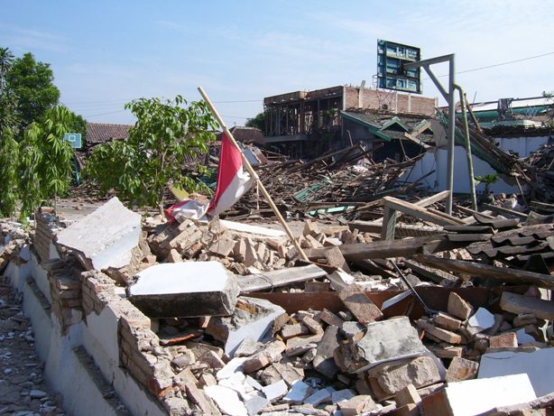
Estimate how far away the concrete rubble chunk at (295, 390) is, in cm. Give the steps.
Opposite edges: (305, 382), (291, 403)
True size ≈ 18.2 cm
Apparent size = √((305 - 291)² + (403 - 382)²) = 25 px
Focal length ≈ 560 px
Depth = focal length × true size / apparent size = 560 × 18.2 / 25 = 407.7 cm
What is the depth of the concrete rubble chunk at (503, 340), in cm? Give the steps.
Opposite edges: (489, 341), (517, 339)
True size ≈ 20.9 cm
Apparent size = √((517 - 489)² + (341 - 339)²) = 28 px
Depth = focal length × true size / apparent size = 560 × 20.9 / 28 = 418.0 cm
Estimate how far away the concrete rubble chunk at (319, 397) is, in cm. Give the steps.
Opposite edges: (304, 403), (335, 390)
True size ≈ 24.5 cm
Apparent size = √((335 - 304)² + (403 - 390)²) = 34 px
Depth = focal length × true size / apparent size = 560 × 24.5 / 34 = 403.5 cm
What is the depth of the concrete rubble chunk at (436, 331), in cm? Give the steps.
Opposite edges: (415, 322), (462, 343)
True size ≈ 41.0 cm
Apparent size = √((462 - 415)² + (343 - 322)²) = 51 px
Depth = focal length × true size / apparent size = 560 × 41.0 / 51 = 450.2 cm
